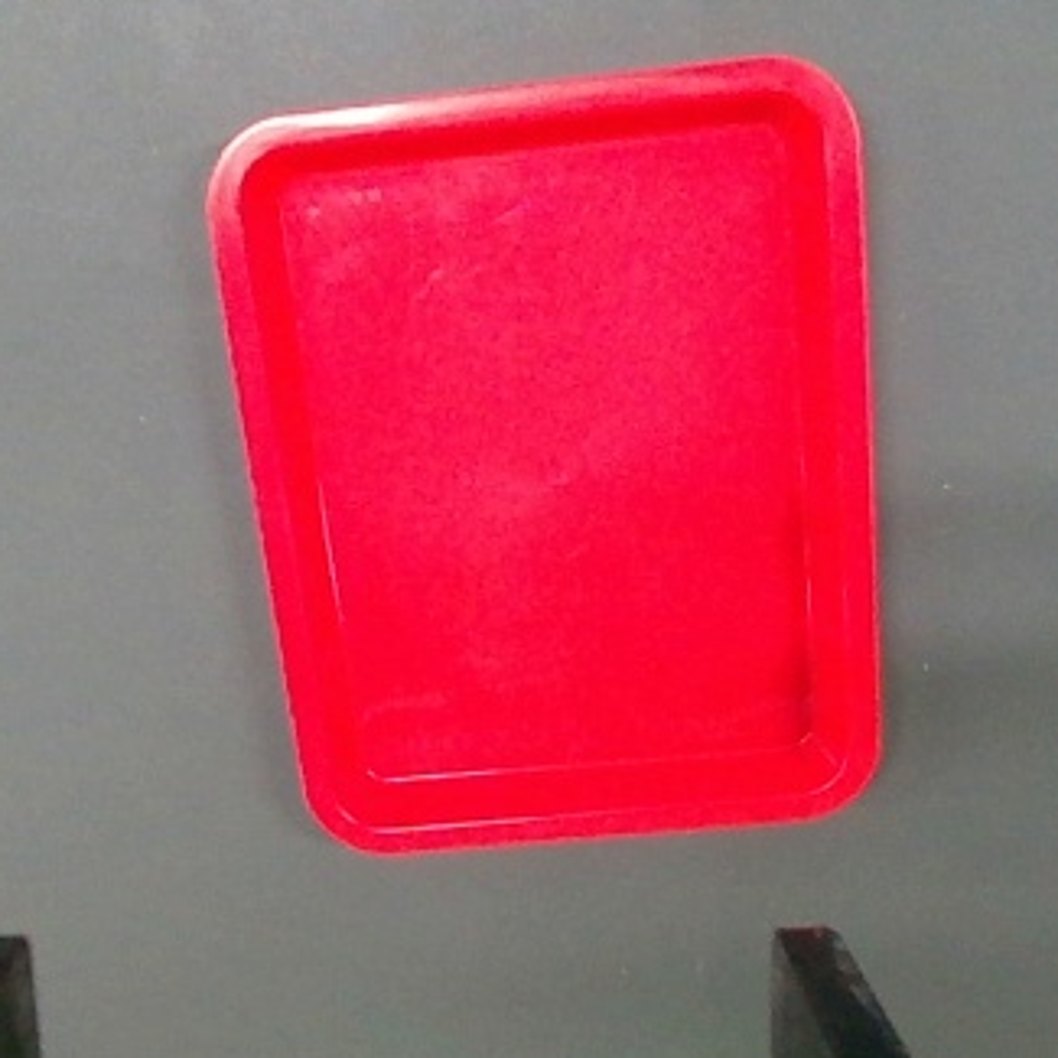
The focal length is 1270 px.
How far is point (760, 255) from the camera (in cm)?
53.9
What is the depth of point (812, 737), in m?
0.594
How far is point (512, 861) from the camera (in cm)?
62.3
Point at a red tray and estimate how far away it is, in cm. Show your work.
Location: (548, 327)
Endpoints: (523, 86), (611, 832)
Apparent size = √((611 − 523)² + (832 − 86)²) = 751 px
Actual size ≈ 33.3 cm
Distance from the camera = focal length × actual size ÷ apparent size = 1270 × 33.3 ÷ 751 = 56.3 cm
